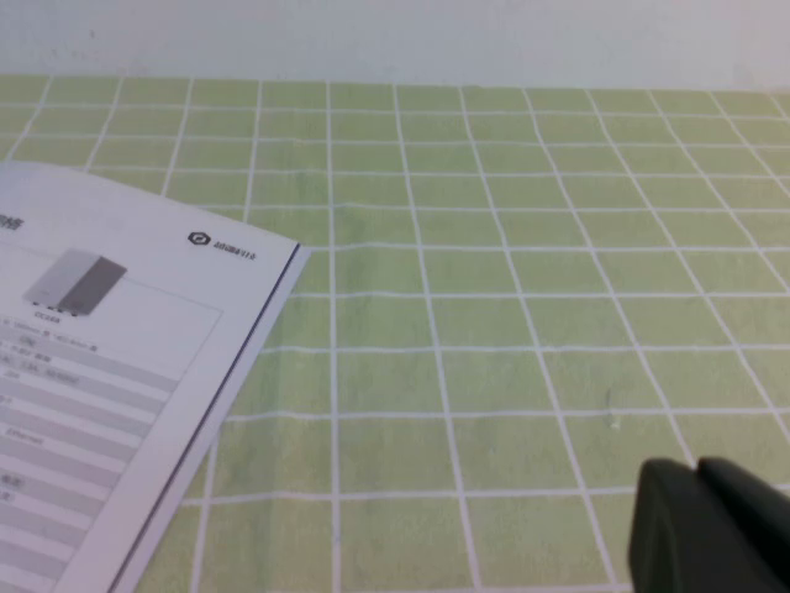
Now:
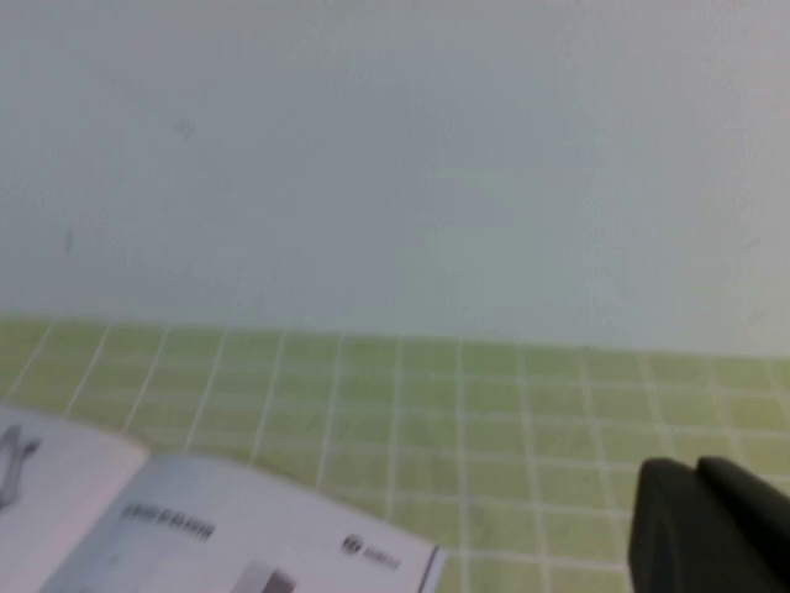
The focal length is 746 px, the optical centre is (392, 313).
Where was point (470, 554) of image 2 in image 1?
[338, 249]
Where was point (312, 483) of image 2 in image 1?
[153, 195]
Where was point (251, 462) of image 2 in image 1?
[77, 180]
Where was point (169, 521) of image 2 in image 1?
out of view
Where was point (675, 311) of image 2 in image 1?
[558, 33]
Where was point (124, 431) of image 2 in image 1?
out of view
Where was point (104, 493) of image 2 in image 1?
out of view
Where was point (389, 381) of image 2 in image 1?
[247, 115]
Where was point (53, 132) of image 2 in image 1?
out of view
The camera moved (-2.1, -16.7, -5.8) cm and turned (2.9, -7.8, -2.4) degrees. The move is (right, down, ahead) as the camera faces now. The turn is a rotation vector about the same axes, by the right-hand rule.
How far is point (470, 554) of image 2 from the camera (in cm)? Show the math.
Same point in image 1: (338, 249)
Lens distortion: small
With the camera's turn undone = (338, 249) rotated by (-2.9, 7.8, 2.4) degrees = (442, 287)
Parallax in y = 287 − 554 = -267 px
Pixels from centre = 287 − 313 = -26 px
Depth = (focal length × move down − pixels from centre × move ahead) ÷ parallax = (746 × (-16.7) − (-26) × (-5.8)) ÷ (-267) = (-12458.2 − 150.8) ÷ (-267) = -12609 ÷ (-267) = 47.2 cm
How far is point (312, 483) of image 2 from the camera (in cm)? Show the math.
Same point in image 1: (153, 195)
Lens distortion: small
With the camera's turn undone = (153, 195) rotated by (-2.9, 7.8, 2.4) degrees = (266, 229)
Parallax in y = 229 − 483 = -254 px
Pixels from centre = 229 − 313 = -84 px
Depth = (focal length × move down − pixels from centre × move ahead) ÷ parallax = (746 × (-16.7) − (-84) × (-5.8)) ÷ (-254) = (-12458.2 − 487.2) ÷ (-254) = -12945.4 ÷ (-254) = 51.0 cm
